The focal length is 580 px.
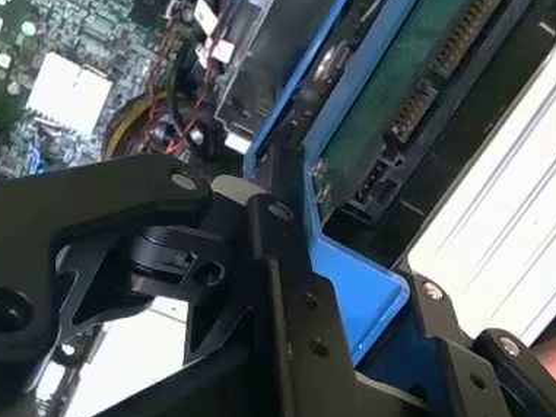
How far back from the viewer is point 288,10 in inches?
11.13

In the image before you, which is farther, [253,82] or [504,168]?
[504,168]

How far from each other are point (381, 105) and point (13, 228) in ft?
0.300

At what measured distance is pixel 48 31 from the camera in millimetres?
398

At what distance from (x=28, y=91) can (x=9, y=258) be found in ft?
1.229

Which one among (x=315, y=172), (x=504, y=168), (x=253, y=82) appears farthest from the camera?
(x=504, y=168)

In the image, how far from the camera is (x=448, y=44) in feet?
0.425

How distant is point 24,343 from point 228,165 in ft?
1.015

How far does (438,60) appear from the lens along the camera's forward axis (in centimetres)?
13.0

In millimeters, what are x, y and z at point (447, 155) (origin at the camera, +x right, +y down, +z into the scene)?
(40, -12, 134)

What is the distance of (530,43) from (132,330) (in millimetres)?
259

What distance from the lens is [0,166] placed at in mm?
434

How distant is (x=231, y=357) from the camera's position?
8.6 centimetres

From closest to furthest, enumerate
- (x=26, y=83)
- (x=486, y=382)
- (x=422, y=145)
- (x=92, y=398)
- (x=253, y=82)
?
(x=486, y=382) < (x=422, y=145) < (x=253, y=82) < (x=92, y=398) < (x=26, y=83)

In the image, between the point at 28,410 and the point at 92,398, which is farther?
the point at 92,398

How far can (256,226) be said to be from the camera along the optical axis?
0.110 m

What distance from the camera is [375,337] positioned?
0.126 metres

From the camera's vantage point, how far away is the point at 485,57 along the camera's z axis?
0.413 ft

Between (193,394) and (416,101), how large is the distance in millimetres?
87

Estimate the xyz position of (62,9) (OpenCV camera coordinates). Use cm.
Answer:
(-14.4, -13.3, 39.3)

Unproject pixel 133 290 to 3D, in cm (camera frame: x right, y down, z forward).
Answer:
(-2.6, 1.5, 10.6)

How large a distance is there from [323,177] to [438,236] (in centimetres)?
37.5

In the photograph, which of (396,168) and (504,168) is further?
(504,168)
